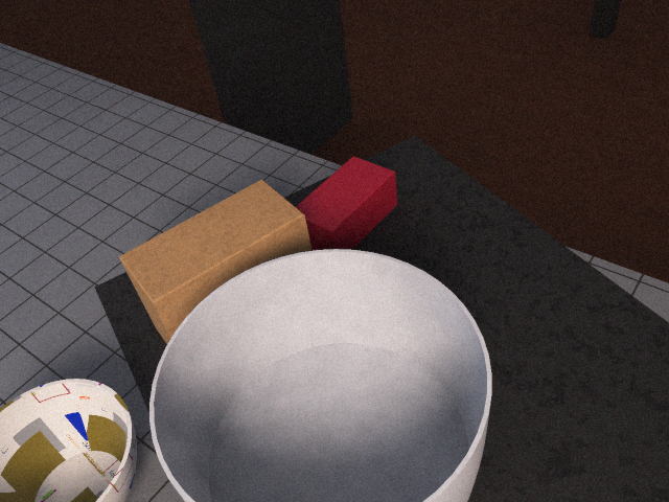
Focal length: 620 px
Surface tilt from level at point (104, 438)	61 degrees
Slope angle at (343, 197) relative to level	0 degrees
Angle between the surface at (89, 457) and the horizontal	1 degree
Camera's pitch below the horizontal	45 degrees
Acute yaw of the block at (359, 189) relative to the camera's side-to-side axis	52 degrees
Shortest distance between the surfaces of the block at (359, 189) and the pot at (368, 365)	2.7 inches
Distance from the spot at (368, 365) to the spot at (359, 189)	5.2 inches
